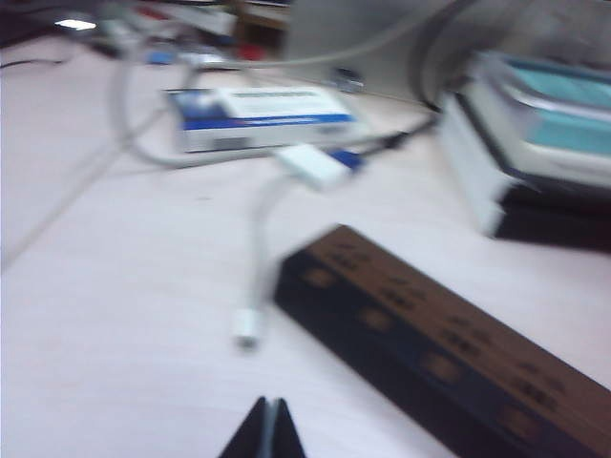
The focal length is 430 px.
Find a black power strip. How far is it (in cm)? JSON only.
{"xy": [450, 367], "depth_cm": 22.3}
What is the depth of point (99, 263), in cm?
28.1
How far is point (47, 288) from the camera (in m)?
0.259
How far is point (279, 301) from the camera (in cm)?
27.0
